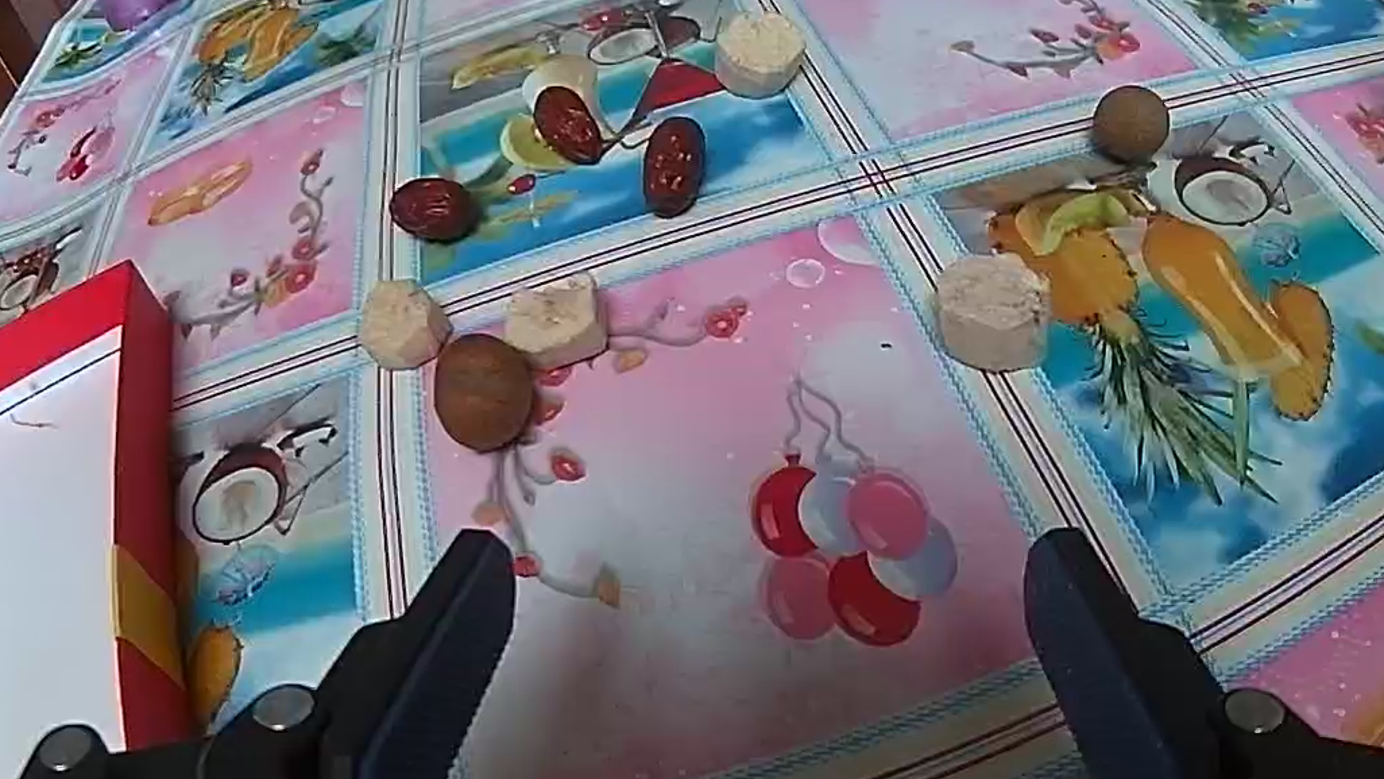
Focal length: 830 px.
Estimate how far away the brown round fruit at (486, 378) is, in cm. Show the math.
Physical size ≈ 2.7 cm
Edges: (486, 334), (486, 454)
Apparent size = 454 − 334 = 120 px
Depth = focal length × physical size / apparent size = 830 × 2.7 / 120 = 18.7 cm
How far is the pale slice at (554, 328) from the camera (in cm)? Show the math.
Physical size ≈ 2.0 cm
Edges: (544, 288), (564, 366)
Apparent size = √((564 − 544)² + (366 − 288)²) = 81 px
Depth = focal length × physical size / apparent size = 830 × 2.0 / 81 = 20.5 cm
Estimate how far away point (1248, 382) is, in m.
0.179
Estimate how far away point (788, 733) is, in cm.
14.3
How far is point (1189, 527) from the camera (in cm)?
15.9
